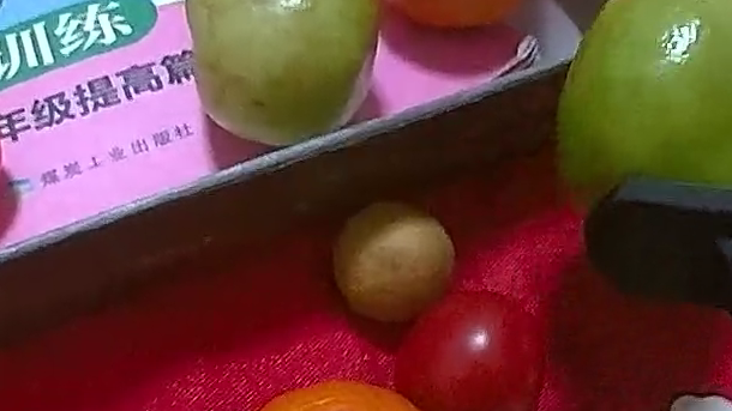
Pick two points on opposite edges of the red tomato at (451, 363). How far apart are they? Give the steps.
Actual size ≈ 2.6 cm
Edges: (396, 363), (543, 363)
Apparent size = 543 - 396 = 147 px
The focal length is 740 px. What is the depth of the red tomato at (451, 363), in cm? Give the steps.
Depth = focal length · actual size / apparent size = 740 · 2.6 / 147 = 13.1 cm
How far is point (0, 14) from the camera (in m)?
0.164
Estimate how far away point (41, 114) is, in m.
0.151
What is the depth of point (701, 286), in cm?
10.1
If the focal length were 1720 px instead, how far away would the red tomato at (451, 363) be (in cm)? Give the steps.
Depth = focal length · actual size / apparent size = 1720 · 2.6 / 147 = 30.4 cm
